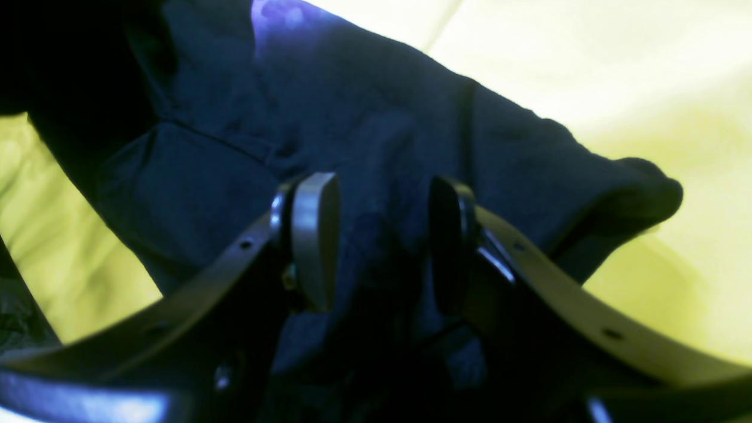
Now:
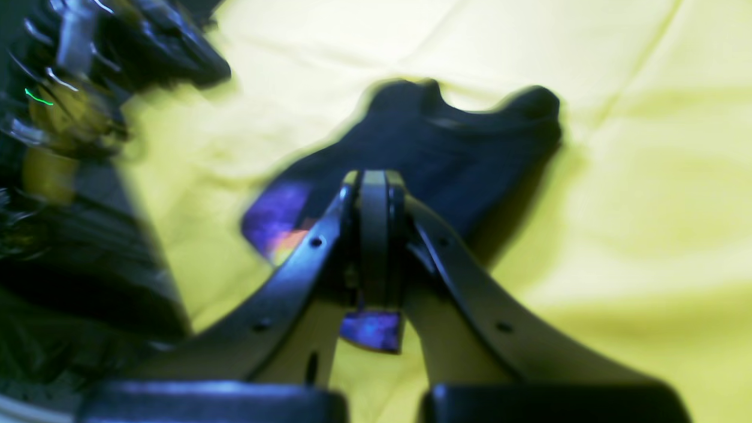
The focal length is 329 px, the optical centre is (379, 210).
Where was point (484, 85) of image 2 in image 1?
out of view
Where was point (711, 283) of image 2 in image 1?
[645, 92]
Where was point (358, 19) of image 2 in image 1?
out of view
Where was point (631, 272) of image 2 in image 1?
[556, 97]
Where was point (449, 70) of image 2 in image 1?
out of view
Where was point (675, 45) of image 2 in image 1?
out of view
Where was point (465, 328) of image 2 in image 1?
on the gripper
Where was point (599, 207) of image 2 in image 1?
[520, 21]
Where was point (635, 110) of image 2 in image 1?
out of view
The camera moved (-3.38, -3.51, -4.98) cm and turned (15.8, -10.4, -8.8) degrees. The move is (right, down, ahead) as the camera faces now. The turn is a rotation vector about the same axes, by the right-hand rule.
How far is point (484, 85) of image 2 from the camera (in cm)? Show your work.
In image 1: out of view, so can't triangulate
Depth ≈ 31.7 cm
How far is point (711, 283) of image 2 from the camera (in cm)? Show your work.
In image 1: (645, 92)
Lens distortion: small
Without the rotation = (645, 92) rotated by (-15.8, 10.4, 8.8) degrees = (756, 226)
Disparity in y = 226 − 283 = -57 px
Pixels from centre = 226 − 210 = 16 px
Depth = (focal length × move down − pixels from centre × move ahead) ÷ disparity = (329 × (-3.51) − 16 × (-4.98)) ÷ (-57) = (-1154.79 − (-79.68)) ÷ (-57) = -1075.11 ÷ (-57) = 18.9 cm
